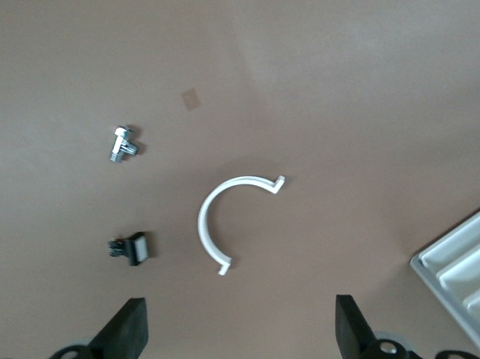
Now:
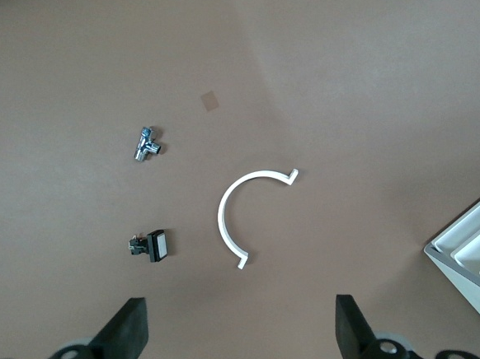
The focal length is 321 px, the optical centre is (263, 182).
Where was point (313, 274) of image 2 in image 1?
[296, 281]
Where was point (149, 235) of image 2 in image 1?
[128, 240]
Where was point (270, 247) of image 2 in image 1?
[253, 253]
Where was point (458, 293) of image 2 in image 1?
[441, 304]
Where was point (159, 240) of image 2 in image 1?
[138, 244]
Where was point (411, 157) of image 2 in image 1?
[405, 167]
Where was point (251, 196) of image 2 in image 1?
[234, 202]
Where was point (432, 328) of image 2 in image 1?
[412, 335]
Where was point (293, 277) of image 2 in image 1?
[275, 283]
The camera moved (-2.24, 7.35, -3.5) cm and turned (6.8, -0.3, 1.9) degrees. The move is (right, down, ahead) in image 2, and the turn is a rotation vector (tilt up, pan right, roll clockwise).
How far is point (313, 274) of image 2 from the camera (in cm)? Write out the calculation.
Same point in image 1: (296, 281)
Lens distortion: small
With the camera's turn undone = (296, 281) rotated by (-6.8, 0.3, -1.9) degrees = (303, 323)
Disparity in y = 323 - 274 = 49 px
Pixels from centre = 323 - 182 = 141 px
Depth = (focal length × move down - pixels from centre × move ahead) / disparity = (321 × 7.35 - 141 × (-3.5)) / 49 = (2359.35 - (-493.5)) / 49 = 2852.85 / 49 = 58.2 cm
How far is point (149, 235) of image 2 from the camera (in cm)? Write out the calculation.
Same point in image 1: (128, 240)
Lens distortion: small
With the camera's turn undone = (128, 240) rotated by (-6.8, 0.3, -1.9) degrees = (129, 285)
Disparity in y = 285 - 235 = 50 px
Pixels from centre = 285 - 182 = 103 px
Depth = (focal length × move down - pixels from centre × move ahead) / disparity = (321 × 7.35 - 103 × (-3.5)) / 50 = (2359.35 - (-360.5)) / 50 = 2719.85 / 50 = 54.4 cm
